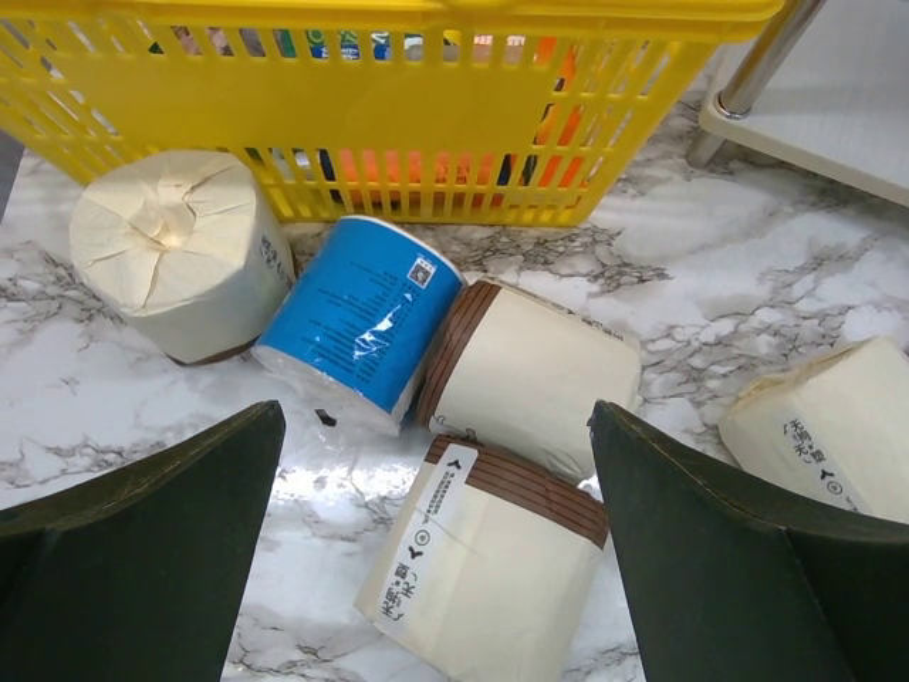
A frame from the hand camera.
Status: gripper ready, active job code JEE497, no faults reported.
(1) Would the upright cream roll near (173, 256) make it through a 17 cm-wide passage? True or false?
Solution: True.
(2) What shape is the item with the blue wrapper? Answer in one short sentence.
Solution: It is a cylinder.
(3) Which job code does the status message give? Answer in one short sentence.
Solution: The active job code is JEE497.
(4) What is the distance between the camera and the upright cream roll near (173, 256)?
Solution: It's 32.2 cm away.
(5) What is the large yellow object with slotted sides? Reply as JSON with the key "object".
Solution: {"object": "plastic basket"}
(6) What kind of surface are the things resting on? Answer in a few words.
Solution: A white and grey marble-patterned surface
